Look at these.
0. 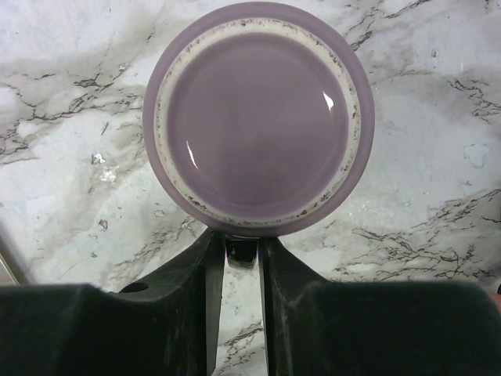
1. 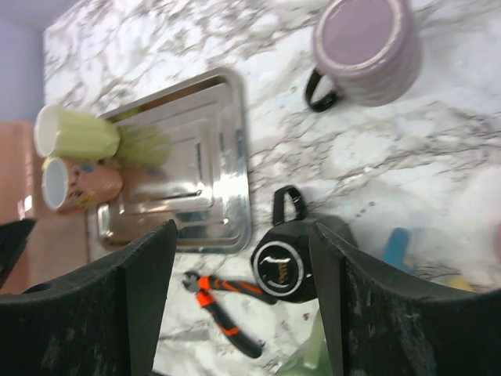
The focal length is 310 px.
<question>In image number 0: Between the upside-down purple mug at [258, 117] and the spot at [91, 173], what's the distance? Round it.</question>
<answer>15cm.</answer>
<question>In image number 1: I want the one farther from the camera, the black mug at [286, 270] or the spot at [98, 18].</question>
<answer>The spot at [98, 18].</answer>
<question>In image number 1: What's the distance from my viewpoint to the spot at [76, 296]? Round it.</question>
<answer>7cm.</answer>
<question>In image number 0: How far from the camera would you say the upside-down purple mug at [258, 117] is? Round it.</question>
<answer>9cm.</answer>
